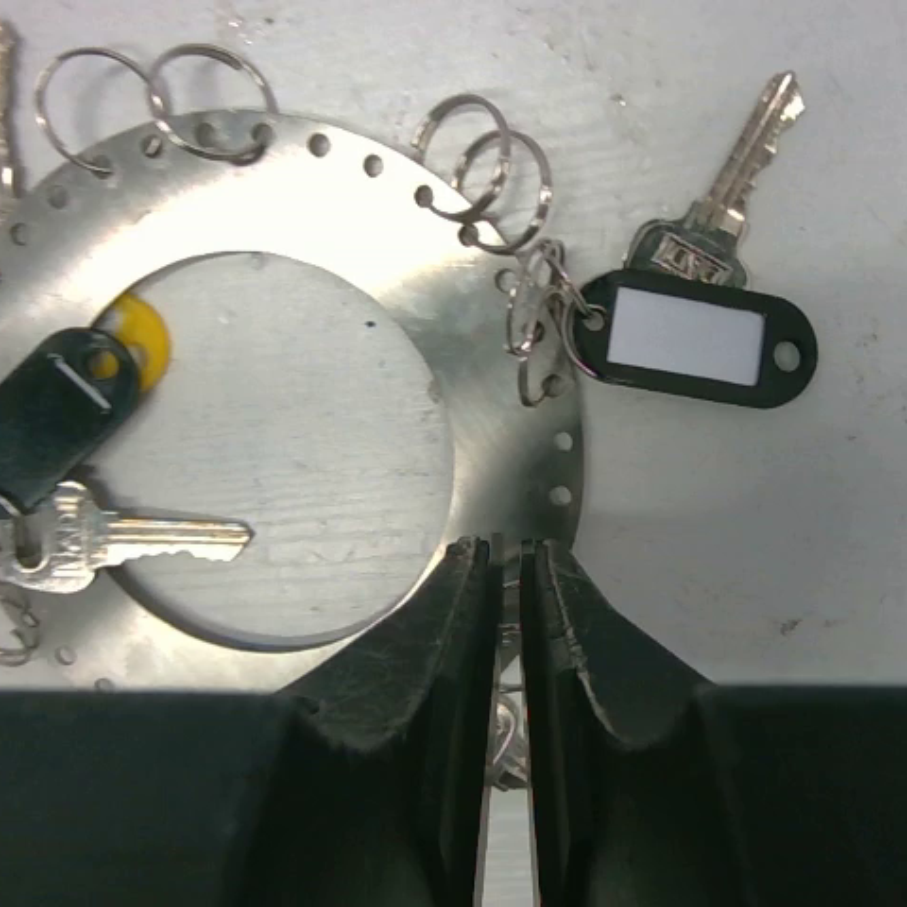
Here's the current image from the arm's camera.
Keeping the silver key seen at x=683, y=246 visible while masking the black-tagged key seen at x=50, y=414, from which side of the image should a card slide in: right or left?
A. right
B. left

B.

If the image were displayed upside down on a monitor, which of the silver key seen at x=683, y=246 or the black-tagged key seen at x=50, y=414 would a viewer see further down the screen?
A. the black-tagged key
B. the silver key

B.

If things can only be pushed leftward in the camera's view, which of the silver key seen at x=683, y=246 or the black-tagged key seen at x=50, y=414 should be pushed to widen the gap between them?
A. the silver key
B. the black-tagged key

B.

